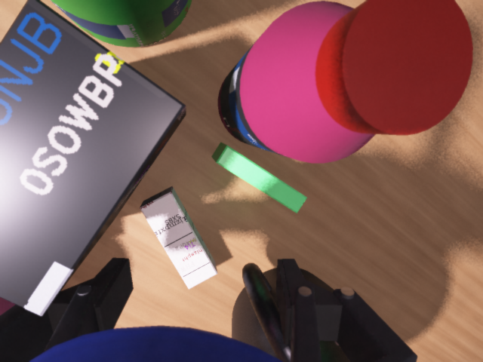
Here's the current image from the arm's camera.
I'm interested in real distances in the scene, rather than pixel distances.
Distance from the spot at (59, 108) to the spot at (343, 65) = 7.3 centimeters
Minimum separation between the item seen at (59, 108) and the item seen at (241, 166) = 2.6 centimeters
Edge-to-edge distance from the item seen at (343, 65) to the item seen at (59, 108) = 2.0 centimeters
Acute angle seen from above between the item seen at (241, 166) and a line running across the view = 33 degrees
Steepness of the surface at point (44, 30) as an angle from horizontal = 0 degrees
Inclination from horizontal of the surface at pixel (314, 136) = 63 degrees
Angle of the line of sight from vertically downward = 15 degrees
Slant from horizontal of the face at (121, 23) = 90 degrees
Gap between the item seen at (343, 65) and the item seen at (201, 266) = 4.9 centimeters
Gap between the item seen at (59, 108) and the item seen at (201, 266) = 0.8 centimeters
